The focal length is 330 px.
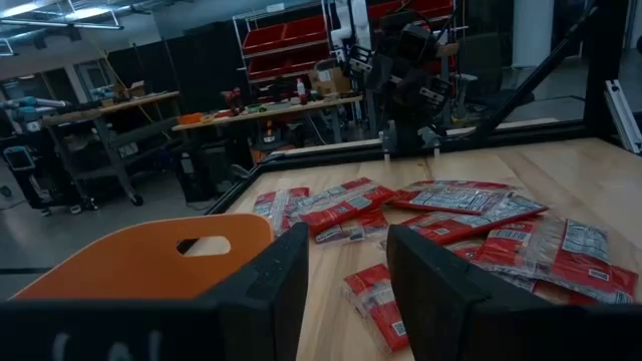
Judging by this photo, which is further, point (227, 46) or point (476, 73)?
point (227, 46)

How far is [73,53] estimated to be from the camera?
499.9 cm

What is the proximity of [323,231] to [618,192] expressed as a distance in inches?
16.34

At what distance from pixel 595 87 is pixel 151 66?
5564 mm

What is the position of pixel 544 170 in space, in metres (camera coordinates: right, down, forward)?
(0.378, -0.022, 0.550)

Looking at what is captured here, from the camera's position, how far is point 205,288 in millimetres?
338

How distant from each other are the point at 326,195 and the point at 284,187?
174mm

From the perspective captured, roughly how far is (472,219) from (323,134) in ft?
11.42

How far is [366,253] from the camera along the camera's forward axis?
0.42 meters

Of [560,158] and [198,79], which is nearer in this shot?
[560,158]

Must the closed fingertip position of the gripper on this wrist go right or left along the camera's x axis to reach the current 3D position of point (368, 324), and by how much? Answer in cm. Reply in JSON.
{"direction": "right", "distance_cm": 3.3}

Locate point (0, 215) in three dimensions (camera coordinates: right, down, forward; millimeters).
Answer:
(-4274, 415, 4261)

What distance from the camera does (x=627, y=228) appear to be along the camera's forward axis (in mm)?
373

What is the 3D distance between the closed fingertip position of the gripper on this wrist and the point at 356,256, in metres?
0.32

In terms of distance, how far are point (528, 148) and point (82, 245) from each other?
11.571 feet

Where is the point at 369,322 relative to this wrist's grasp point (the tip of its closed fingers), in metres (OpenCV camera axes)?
(0.034, 0.113, 0.200)

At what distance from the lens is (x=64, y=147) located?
3781mm

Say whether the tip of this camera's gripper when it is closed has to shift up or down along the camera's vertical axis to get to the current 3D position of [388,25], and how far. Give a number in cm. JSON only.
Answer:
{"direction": "up", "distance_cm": 30.7}

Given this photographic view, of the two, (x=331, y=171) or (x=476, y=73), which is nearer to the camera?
(x=331, y=171)

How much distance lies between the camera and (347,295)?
1.153ft

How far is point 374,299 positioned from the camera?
1.093 feet

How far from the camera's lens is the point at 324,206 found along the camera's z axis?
51.8 centimetres

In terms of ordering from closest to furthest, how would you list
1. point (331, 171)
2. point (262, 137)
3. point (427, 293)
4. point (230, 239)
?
1. point (427, 293)
2. point (230, 239)
3. point (331, 171)
4. point (262, 137)

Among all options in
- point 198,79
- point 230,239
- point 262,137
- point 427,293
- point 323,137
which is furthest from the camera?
point 198,79

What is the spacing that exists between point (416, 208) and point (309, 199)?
7.57 inches

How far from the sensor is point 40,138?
151.26 inches

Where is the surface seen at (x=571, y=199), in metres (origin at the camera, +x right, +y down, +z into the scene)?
(0.348, 0.021, 0.451)
